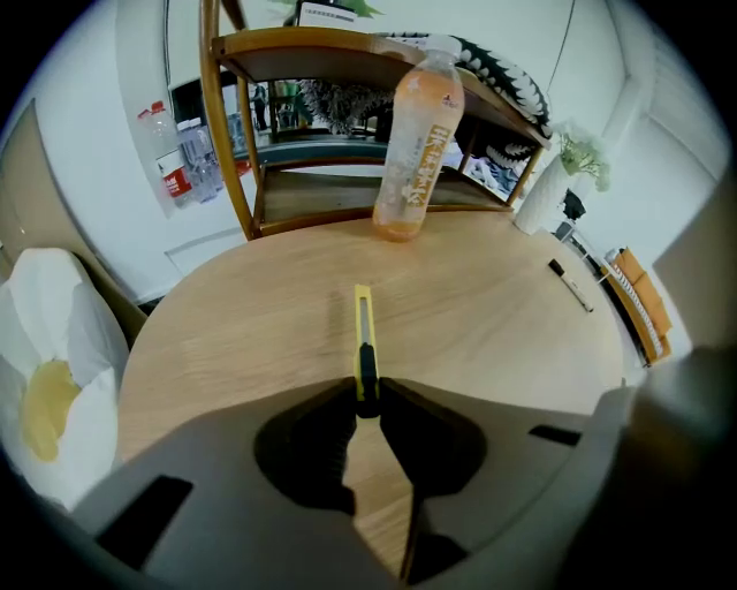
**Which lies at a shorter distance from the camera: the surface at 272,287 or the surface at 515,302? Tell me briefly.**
The surface at 272,287, it seems.

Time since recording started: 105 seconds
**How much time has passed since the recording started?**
105 seconds have passed since the recording started.

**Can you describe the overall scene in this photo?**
A gripper holds a yellow object above a light tabletop in a bright indoor room. A drink bottle and a dark pen-like item are on the table, with a shelf behind them. White flowers in a vase, more bottles and a white chair can be seen around it.

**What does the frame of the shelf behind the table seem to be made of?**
The shelf frame seems to be made of brown wood.

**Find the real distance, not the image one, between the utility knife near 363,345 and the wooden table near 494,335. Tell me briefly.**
Around 14.3cm, point to point.

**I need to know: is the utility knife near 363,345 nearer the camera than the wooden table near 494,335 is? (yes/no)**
Yes

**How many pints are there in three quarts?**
There are six pints in three quarts.

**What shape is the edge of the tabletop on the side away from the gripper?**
The far side of the tabletop looks curved and rounded.

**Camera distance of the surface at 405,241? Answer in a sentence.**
I'd say 21.9cm.

